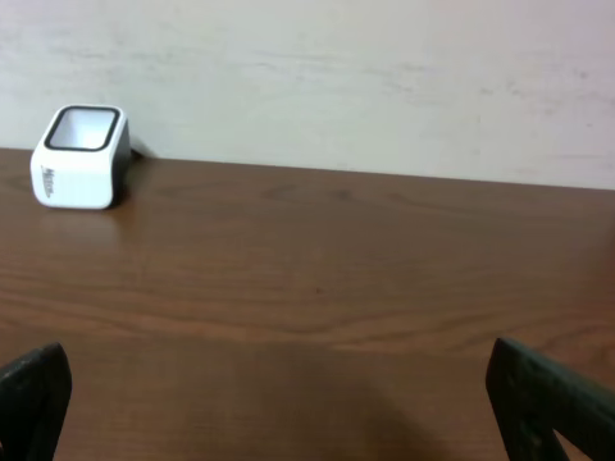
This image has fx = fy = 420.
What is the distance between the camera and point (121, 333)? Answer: About 31 cm
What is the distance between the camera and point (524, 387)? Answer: About 9 cm
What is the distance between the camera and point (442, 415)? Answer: About 28 cm
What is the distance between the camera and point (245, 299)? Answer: About 35 cm
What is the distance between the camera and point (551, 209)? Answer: About 57 cm
